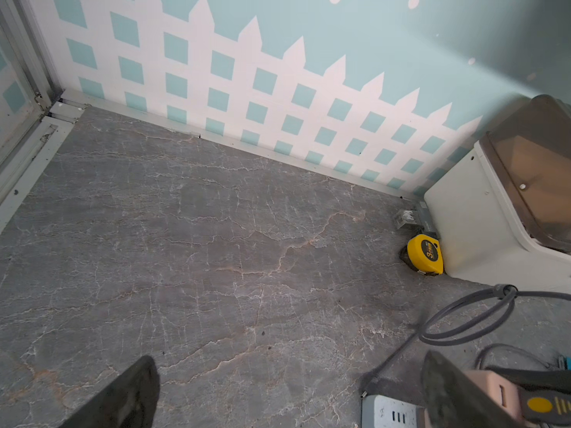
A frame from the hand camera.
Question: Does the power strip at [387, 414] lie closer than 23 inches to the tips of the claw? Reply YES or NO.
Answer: YES

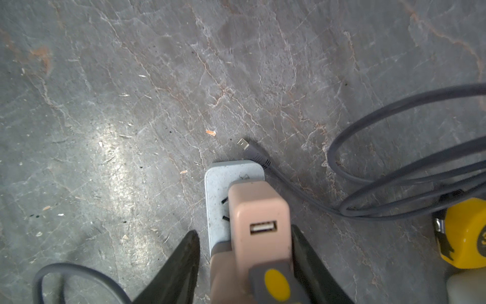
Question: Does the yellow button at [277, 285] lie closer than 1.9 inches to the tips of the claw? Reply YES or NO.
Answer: YES

